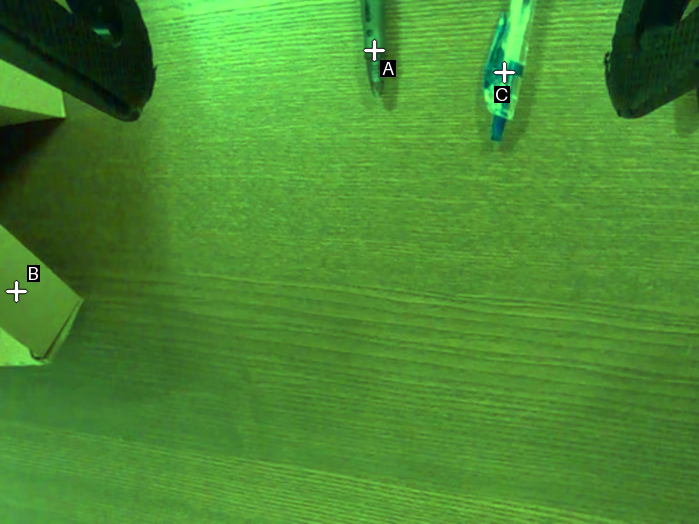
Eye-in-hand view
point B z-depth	241 mm.
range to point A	216 mm.
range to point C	200 mm.
